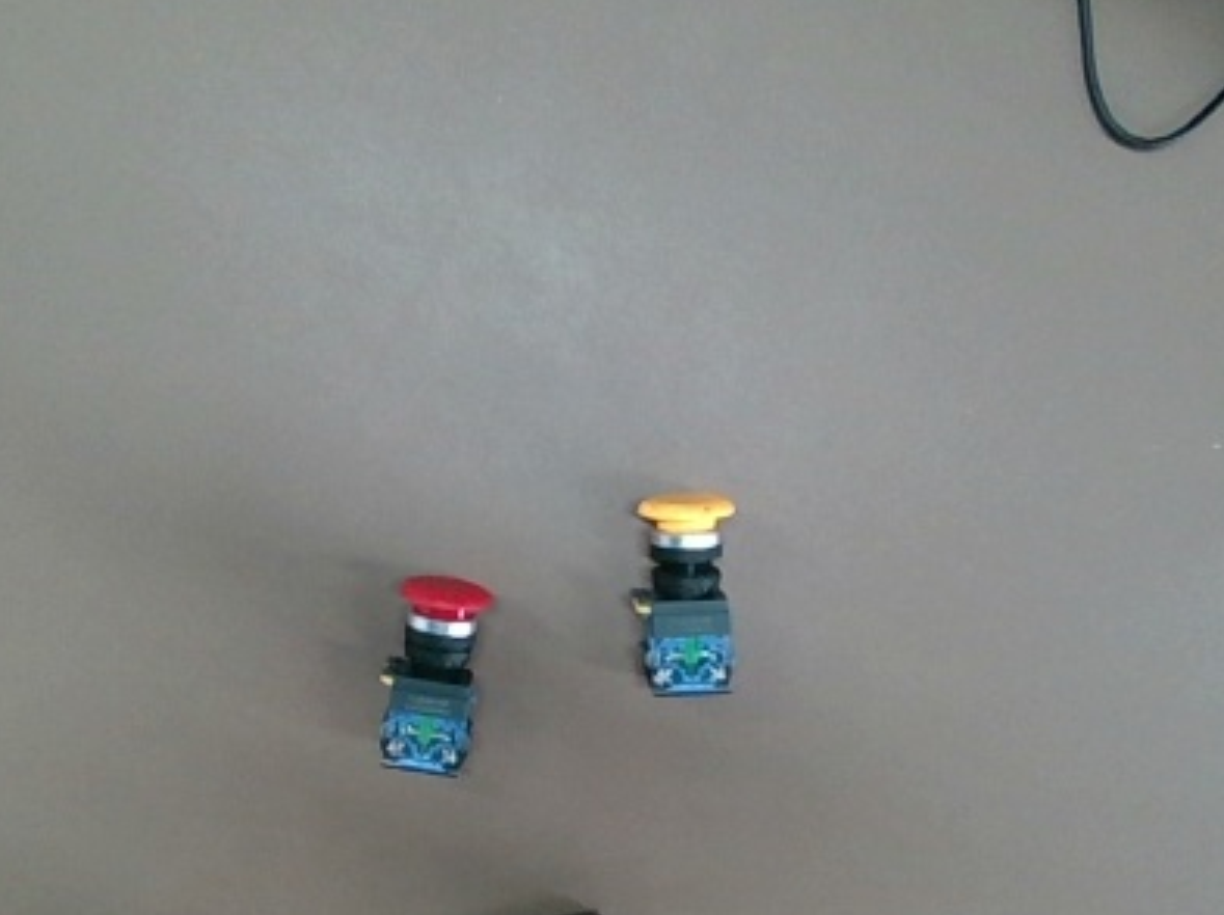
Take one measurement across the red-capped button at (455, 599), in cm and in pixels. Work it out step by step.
Physical size: about 3.6 cm
Edges: (406, 599), (493, 599)
Size in the image = 493 - 406 = 87 px
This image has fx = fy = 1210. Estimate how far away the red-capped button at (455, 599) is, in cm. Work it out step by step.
Depth = focal length * physical size / size in the image = 1210 * 3.6 / 87 = 50.1 cm
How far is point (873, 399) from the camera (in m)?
0.50
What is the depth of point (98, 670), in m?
0.52
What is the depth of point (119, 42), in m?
0.48
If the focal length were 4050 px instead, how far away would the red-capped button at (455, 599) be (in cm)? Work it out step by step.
Depth = focal length * physical size / size in the image = 4050 * 3.6 / 87 = 167.6 cm
